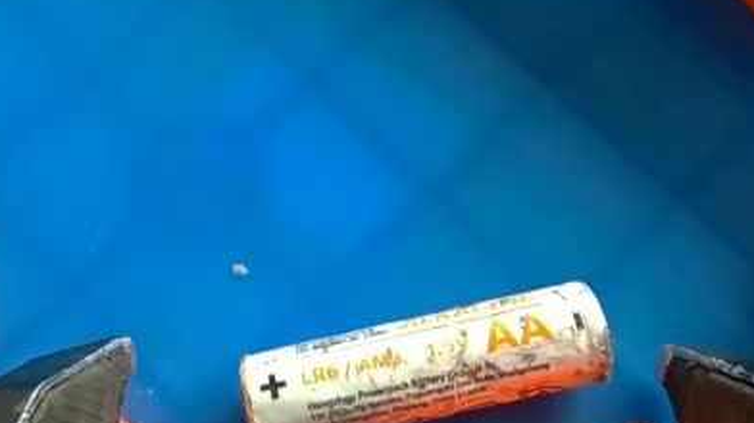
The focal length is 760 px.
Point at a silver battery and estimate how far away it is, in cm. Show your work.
Position in the image: (377, 379)
Endpoints: (244, 409), (606, 327)
Size in pixels = √((606 - 244)² + (409 - 327)²) = 371 px
True size ≈ 4.9 cm
Distance = focal length · true size / size in pixels = 760 · 4.9 / 371 = 10.0 cm
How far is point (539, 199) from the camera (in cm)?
12.0
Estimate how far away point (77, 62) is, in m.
0.132
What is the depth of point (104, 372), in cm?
9.0
